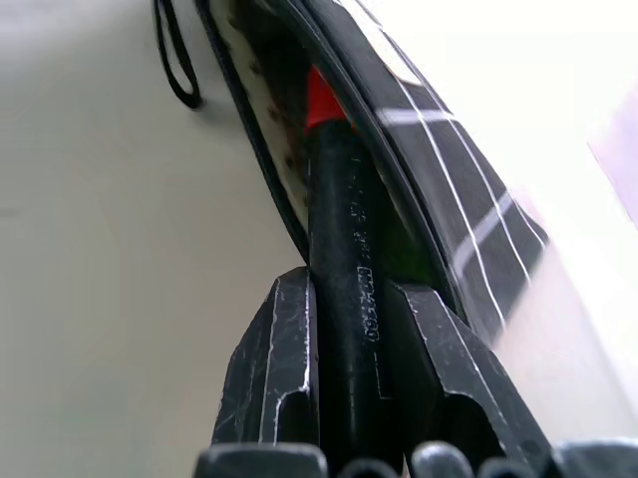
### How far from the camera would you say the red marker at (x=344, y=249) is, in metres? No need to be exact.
~0.09 m

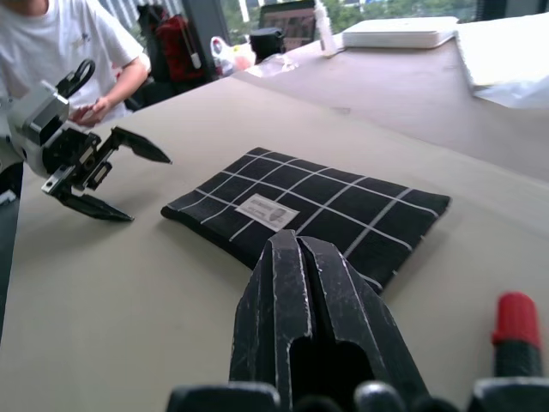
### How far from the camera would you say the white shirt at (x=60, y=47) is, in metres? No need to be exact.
~0.92 m

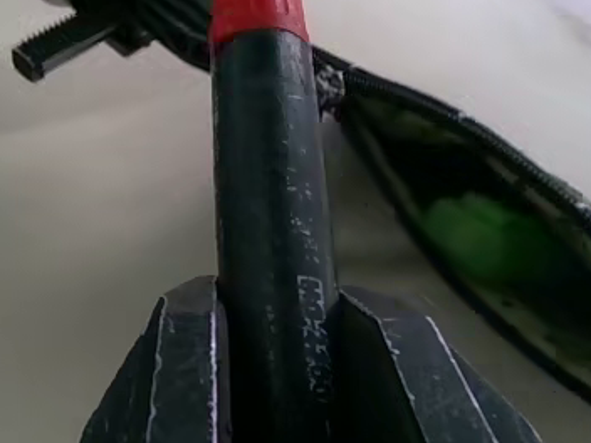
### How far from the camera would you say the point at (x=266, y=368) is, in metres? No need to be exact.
~0.08 m

